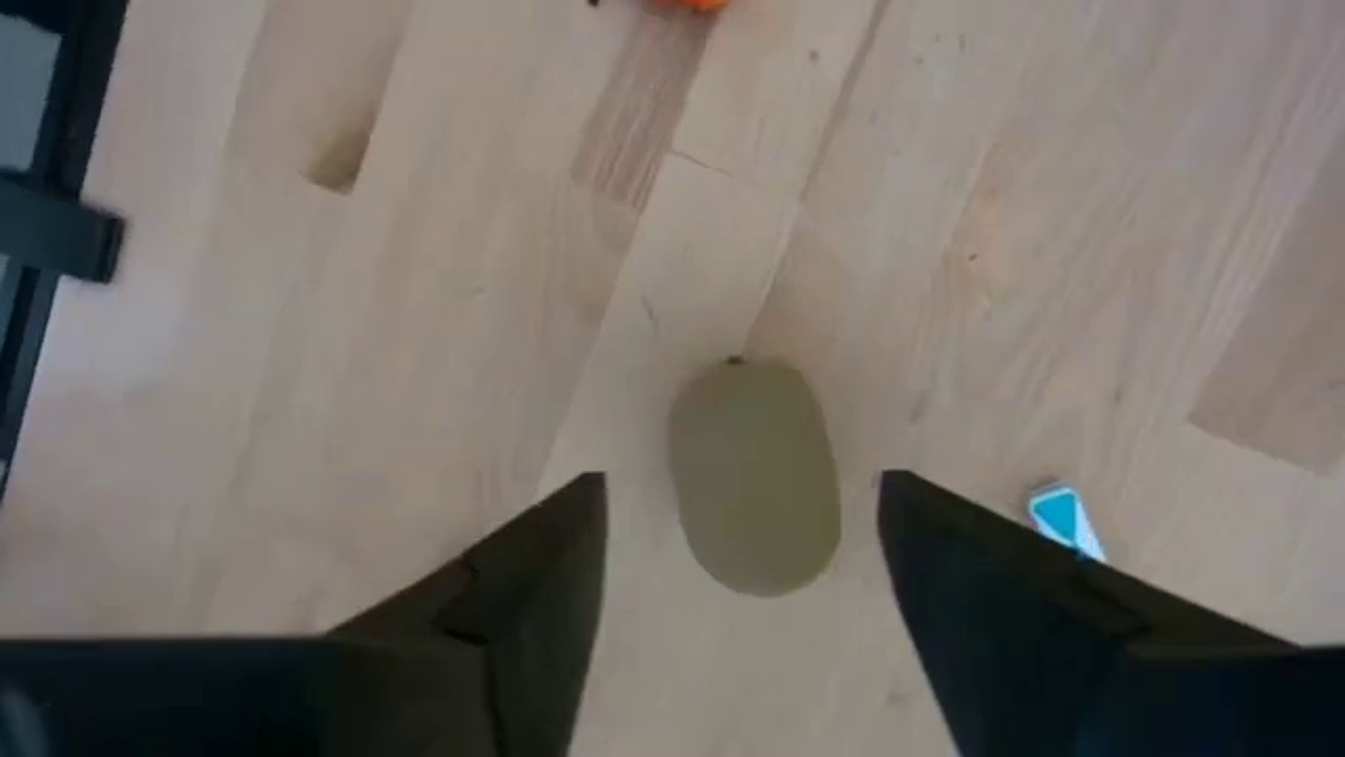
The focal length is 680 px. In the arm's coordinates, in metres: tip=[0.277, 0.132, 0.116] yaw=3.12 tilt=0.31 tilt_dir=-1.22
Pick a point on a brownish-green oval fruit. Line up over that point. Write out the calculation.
Brownish-green oval fruit: at (753, 463)
Where the gripper would land: (744, 424)
Error right in the picture ≈ 0.003 m
Error up in the picture ≈ -0.011 m
Picture right, in the arm's axes = (cos(yaw), sin(yaw)) = (cos(3.12), sin(3.12)) = (-1.000, 0.022)
Picture up, in the arm's axes = (-sin(yaw), cos(yaw)) = (-0.022, -1.000)
Move = error right * picture right + error up * picture up = 0.003 * (-1.000, 0.022) + (-0.011) * (-0.022, -1.000) = (-0.003, 0.011) m
Target = tip + move = (0.277, 0.132) + (-0.003, 0.011) = (0.274, 0.143) m
Length of the move = sqrt((-0.003)^2 + 0.011^2) = 0.011 m
Already lined up (within 0.02 m)? 0.011 < 0.02, so yes
